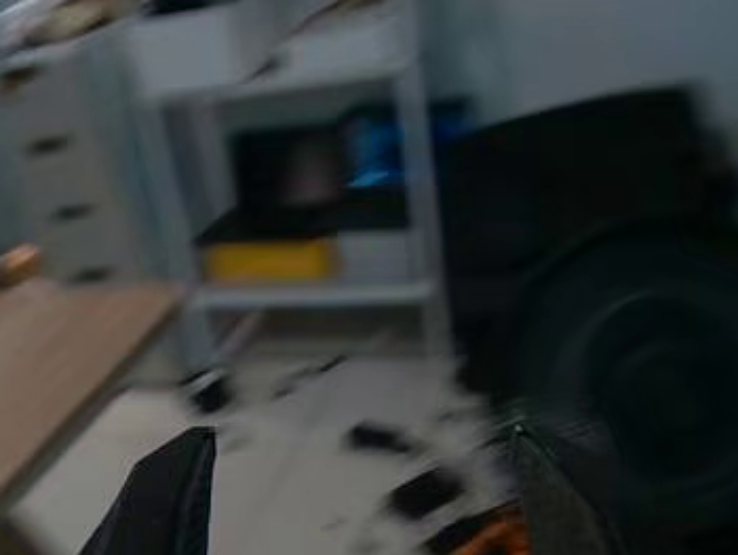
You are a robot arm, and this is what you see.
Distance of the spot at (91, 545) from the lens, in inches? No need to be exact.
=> around 3 inches
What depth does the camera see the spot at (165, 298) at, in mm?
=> around 542 millimeters
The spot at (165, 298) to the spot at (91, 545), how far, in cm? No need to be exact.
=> around 47 centimeters
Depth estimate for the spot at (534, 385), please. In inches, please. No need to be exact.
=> around 32 inches
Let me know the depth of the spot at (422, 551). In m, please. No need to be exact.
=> around 1.28 meters
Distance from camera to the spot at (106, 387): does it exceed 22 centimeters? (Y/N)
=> Y
